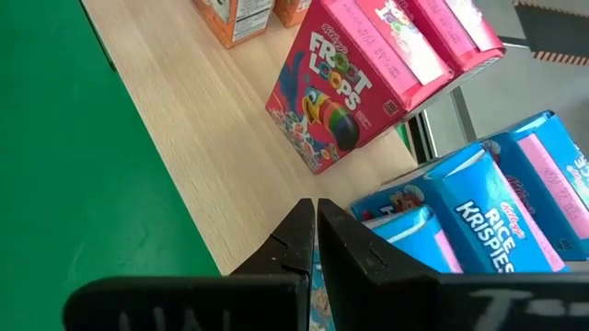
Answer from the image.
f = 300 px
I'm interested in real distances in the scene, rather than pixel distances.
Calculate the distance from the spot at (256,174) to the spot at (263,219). 0.035 m
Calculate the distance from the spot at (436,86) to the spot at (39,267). 0.380 m
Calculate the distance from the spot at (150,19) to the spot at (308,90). 0.158 m
